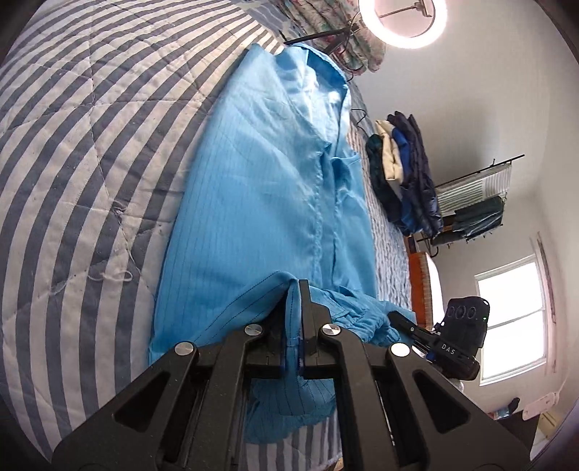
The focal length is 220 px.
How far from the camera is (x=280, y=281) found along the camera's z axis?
0.340 feet

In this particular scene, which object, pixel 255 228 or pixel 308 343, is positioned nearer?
pixel 308 343

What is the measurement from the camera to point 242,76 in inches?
9.33

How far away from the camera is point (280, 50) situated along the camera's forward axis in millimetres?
417

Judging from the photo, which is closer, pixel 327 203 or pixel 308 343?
pixel 308 343

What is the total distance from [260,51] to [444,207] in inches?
104.22

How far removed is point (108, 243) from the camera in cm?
10.1

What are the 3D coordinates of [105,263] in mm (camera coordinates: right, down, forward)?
(-107, 20, 97)

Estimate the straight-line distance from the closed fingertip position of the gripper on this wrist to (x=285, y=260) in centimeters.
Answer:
7.0

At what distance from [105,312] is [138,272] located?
0.112 feet

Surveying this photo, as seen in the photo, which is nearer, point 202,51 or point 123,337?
point 123,337

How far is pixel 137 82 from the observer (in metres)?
0.127

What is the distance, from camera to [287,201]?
22.5cm

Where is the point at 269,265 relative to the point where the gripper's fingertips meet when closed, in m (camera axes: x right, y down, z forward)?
(-0.017, -0.006, 0.053)

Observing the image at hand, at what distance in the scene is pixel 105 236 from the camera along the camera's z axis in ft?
0.326

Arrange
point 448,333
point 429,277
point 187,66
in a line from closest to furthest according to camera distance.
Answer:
point 187,66, point 448,333, point 429,277

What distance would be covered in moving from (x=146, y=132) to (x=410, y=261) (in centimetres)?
220.1

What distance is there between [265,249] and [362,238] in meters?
0.196

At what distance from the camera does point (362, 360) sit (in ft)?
0.203

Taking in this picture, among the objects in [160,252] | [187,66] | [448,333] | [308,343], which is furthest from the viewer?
[448,333]

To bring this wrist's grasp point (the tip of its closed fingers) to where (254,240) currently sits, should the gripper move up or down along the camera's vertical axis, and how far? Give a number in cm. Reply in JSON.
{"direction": "up", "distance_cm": 2.7}

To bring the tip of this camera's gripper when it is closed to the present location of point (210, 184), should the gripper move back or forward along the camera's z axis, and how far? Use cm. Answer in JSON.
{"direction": "forward", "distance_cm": 2.6}

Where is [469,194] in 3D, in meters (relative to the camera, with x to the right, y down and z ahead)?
(2.021, -0.404, 1.902)

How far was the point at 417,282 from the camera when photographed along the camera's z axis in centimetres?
176.0

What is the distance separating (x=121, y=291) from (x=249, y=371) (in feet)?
0.304

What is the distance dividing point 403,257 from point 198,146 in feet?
2.320

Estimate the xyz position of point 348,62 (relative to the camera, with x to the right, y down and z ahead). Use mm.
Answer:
(323, -931, 958)
